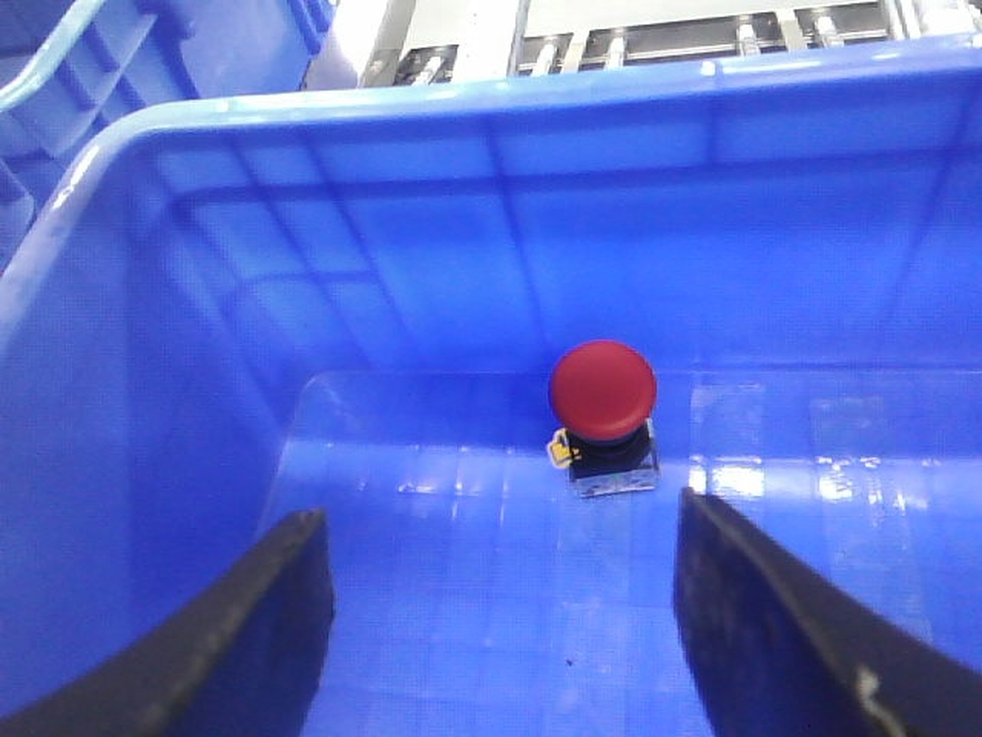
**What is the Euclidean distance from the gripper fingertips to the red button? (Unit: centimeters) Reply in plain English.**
Approximately 15.1 cm.

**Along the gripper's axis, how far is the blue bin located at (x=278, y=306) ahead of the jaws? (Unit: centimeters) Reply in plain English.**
About 22.2 cm along the axis.

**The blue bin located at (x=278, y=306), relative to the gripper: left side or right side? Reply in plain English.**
Left!

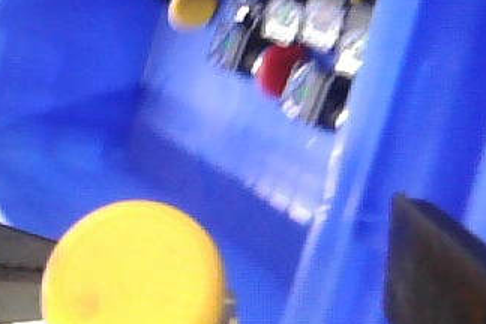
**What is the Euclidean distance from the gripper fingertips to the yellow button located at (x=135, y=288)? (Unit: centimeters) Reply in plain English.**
Approximately 2.6 cm.

